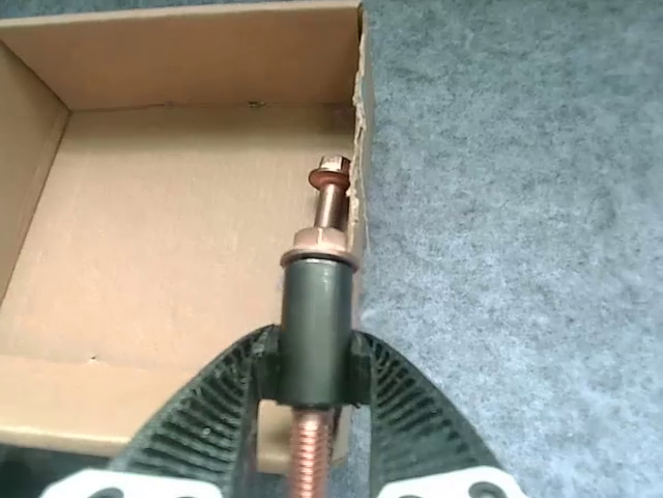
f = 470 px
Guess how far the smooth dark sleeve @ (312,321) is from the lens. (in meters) Maybe 0.109 m.
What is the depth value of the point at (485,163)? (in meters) I'd say 0.187 m.
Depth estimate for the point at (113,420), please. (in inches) About 5.1 in from the camera.
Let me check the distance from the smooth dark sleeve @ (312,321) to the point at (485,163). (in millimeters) The distance is about 113 mm.
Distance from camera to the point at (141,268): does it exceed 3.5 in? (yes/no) Yes.
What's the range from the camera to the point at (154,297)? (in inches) 7.4 in from the camera.
